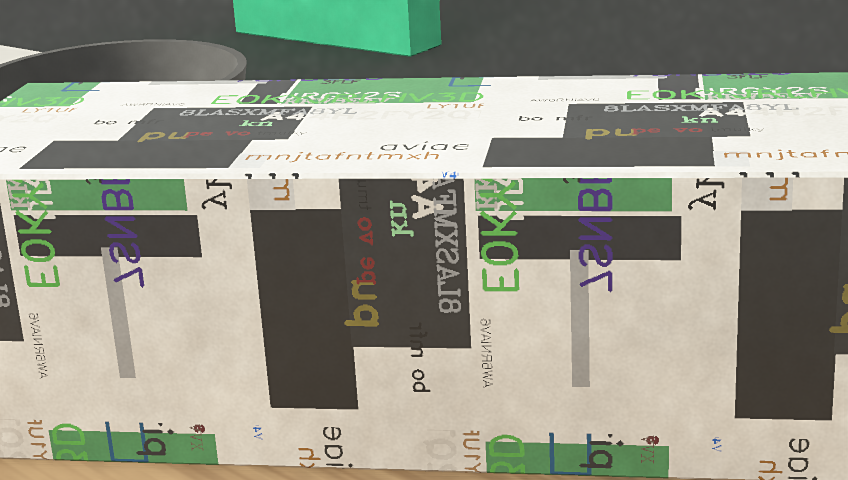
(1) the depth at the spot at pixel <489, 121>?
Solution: 289 millimeters
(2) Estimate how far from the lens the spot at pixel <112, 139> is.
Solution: 291 millimeters
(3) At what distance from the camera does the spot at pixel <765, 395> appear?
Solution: 267 millimeters
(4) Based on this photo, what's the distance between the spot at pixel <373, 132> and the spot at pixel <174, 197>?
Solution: 43 millimeters
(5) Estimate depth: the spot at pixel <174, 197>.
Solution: 269 millimeters
